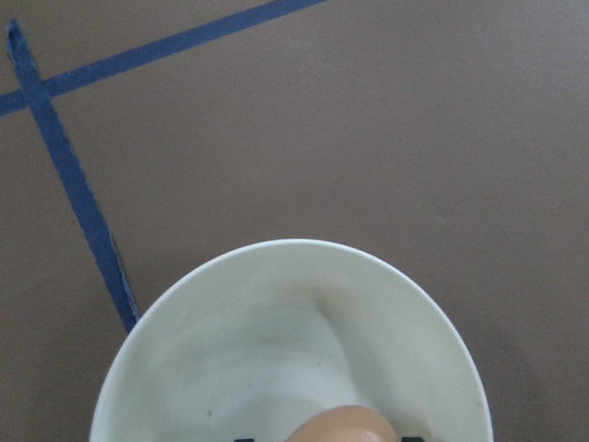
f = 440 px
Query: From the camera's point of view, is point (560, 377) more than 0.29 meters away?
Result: no
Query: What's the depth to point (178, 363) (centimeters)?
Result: It's about 16.4 centimeters away.
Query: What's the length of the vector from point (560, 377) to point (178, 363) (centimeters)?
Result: About 16.3 centimeters, straight-line.
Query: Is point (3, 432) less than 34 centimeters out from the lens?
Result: yes
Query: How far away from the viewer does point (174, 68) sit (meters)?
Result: Roughly 0.209 meters from the viewpoint.
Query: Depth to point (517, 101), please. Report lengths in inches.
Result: Around 9.1 inches.
